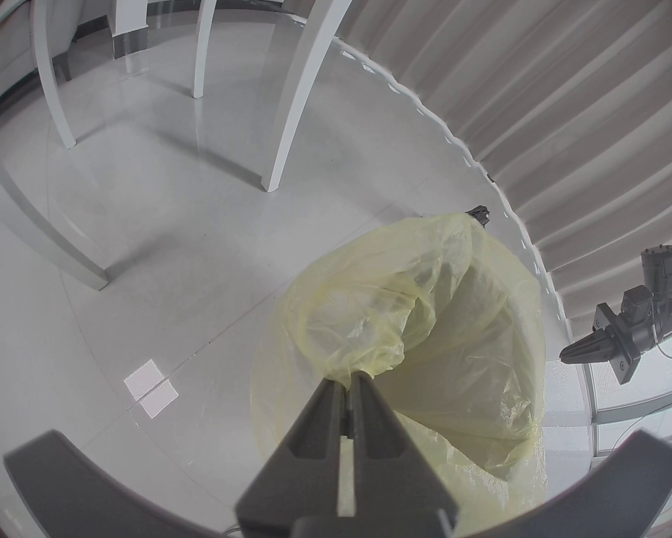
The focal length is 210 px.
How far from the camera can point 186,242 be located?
0.980 feet

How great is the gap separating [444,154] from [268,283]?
0.964 metres

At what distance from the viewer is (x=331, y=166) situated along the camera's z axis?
489 millimetres

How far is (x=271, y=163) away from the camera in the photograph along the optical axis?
1.097 feet

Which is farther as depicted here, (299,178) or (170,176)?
(299,178)

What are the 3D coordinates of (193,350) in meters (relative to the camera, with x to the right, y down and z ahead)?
(-0.199, 0.115, 0.256)

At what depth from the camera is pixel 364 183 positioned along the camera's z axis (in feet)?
1.689

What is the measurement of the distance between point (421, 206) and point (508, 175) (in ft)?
2.729

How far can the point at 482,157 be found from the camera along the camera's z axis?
923 mm

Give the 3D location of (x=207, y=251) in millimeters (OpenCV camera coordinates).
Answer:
(-206, -26, 309)

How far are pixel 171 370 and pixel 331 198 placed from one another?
0.427 meters

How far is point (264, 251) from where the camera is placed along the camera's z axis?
0.350 meters

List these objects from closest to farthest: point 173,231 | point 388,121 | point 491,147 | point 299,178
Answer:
point 173,231 < point 299,178 < point 388,121 < point 491,147

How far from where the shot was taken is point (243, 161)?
1.286 feet

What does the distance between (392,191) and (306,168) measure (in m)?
0.243

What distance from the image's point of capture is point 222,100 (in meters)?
0.428

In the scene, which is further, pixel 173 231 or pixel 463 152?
pixel 463 152

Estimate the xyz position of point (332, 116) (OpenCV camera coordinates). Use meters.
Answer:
(-0.014, -0.476, 0.577)

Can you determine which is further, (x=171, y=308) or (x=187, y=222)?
(x=187, y=222)

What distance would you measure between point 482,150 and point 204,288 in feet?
4.301

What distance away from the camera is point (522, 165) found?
2.680ft

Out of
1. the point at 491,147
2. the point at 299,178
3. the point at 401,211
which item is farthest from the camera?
the point at 491,147

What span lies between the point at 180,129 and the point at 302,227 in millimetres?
369
